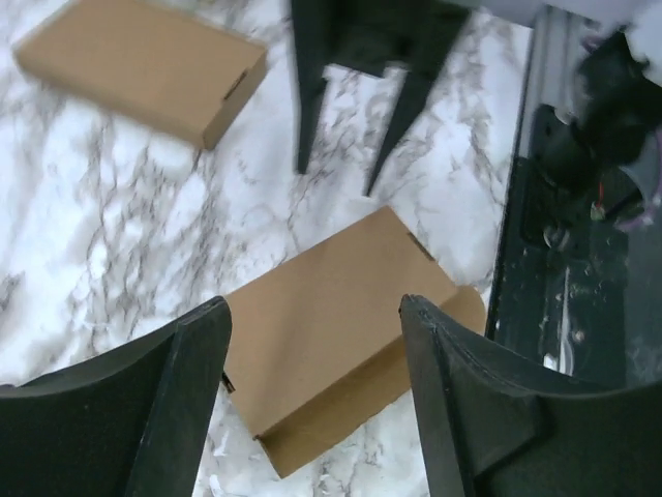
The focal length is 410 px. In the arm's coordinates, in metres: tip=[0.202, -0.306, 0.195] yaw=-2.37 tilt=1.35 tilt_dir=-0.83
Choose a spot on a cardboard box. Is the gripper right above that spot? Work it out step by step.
Cardboard box: pixel (316, 364)
Spot straight below the gripper: (294, 372)
Gap right in the picture: about 0.013 m
Gap up in the picture: about 0.005 m
Picture right, in the arm's axes = (cos(yaw), sin(yaw)) = (cos(-2.37), sin(-2.37)) = (-0.717, -0.697)
Picture up, in the arm's axes = (-sin(yaw), cos(yaw)) = (0.697, -0.717)
Move = gap right * picture right + gap up * picture up = 0.013 * (-0.717, -0.697) + 0.005 * (0.697, -0.717) = (-0.006, -0.013) m
Goal = tip + move = (0.202, -0.306) + (-0.006, -0.013) = (0.196, -0.319) m
Length of the move = sqrt((-0.006)^2 + (-0.013)^2) = 0.014 m
Lined up (within 0.02 m)? 0.014 < 0.02, so yes
